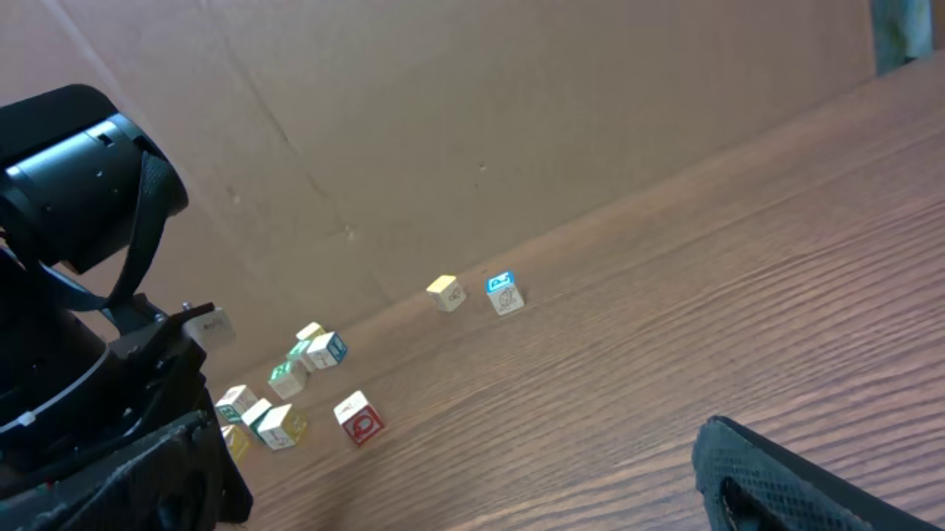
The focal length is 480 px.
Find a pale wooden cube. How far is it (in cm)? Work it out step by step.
Position in the image: (284, 425)
Endpoints: (268, 413), (296, 441)
Span in pixels = sqrt((296 - 268)**2 + (441 - 413)**2) = 40 px
Physical span ~ 4.0 cm
Depth = focal length * physical span / span in pixels = 480 * 4.0 / 40 = 48.0 cm
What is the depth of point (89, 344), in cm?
21.8
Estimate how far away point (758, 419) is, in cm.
27.3
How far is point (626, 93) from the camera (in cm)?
56.6
